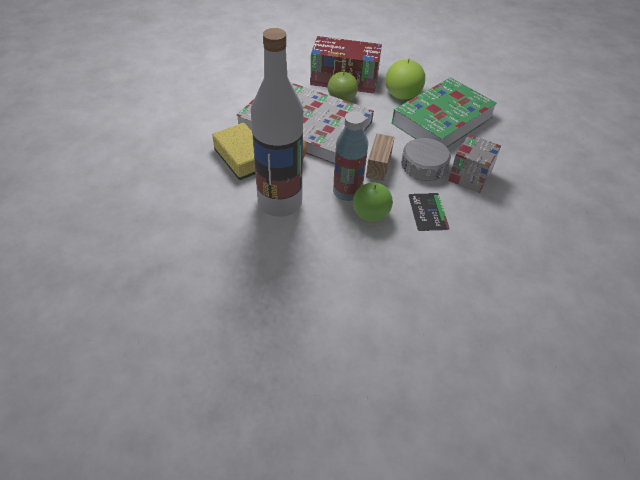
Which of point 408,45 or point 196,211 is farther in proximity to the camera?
point 408,45

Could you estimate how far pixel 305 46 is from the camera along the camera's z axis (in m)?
1.243

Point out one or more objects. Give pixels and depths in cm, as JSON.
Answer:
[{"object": "card", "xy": [428, 212], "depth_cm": 90.6}, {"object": "can", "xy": [425, 159], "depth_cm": 94.3}]

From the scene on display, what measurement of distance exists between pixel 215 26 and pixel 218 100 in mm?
302

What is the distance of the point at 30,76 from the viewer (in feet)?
3.700

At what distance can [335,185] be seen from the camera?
910mm

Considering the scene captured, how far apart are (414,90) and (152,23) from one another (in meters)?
0.665

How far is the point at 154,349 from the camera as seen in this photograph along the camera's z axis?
72.3 cm

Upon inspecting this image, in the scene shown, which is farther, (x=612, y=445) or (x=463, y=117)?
(x=463, y=117)

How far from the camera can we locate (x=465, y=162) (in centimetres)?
91.4

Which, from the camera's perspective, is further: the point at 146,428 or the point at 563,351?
the point at 563,351

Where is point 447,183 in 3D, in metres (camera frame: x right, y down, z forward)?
(0.227, -0.101, 0.956)

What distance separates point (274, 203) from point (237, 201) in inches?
3.10

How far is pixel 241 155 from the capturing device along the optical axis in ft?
3.055

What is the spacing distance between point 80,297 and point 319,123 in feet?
1.694

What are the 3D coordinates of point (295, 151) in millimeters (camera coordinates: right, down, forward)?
(-36, -132, 800)

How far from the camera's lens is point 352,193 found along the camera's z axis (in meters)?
0.907

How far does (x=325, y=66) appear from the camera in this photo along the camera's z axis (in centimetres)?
110.1
